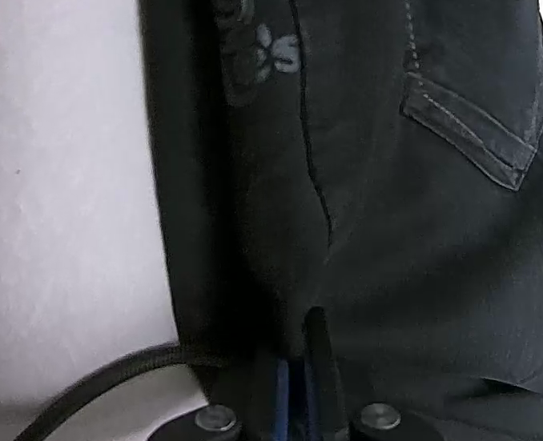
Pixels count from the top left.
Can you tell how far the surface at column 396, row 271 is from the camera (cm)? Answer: about 15.5 centimetres
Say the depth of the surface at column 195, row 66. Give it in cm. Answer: about 11.3 centimetres
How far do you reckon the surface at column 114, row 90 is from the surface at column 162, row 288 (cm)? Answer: about 4.6 centimetres
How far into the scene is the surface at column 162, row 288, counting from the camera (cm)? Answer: about 11.3 centimetres
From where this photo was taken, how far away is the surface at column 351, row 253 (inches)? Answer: about 5.6 inches
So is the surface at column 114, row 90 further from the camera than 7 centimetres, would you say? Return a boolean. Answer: true
